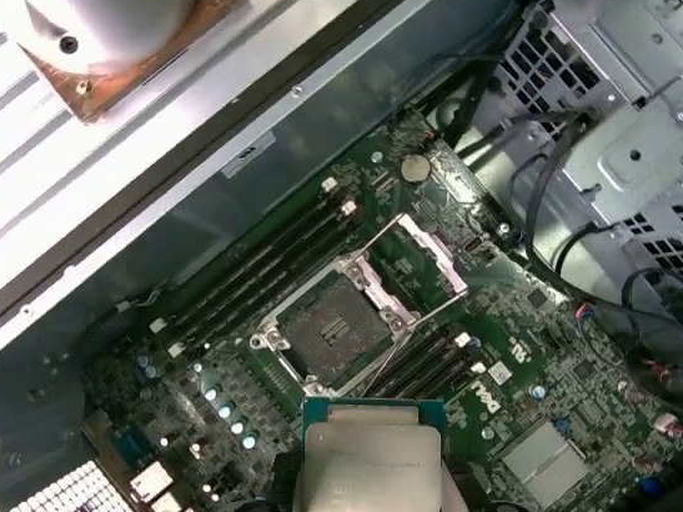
Operator: Let me know the depth of the socket located at x=335, y=327. Write numbers in words.
Robot: Thirty-four centimetres
Operator: Let me know the depth of the spot at x=465, y=51. Write numbers in words.
Robot: Thirty-five centimetres
Operator: Let me know the depth of the spot at x=682, y=487. Write numbers in words.
Robot: Thirty centimetres
Operator: Let me know the depth of the spot at x=167, y=307. Write numbers in words.
Robot: Thirty-four centimetres
Operator: Let me know the depth of the spot at x=342, y=199. Write numbers in words.
Robot: Thirty-three centimetres
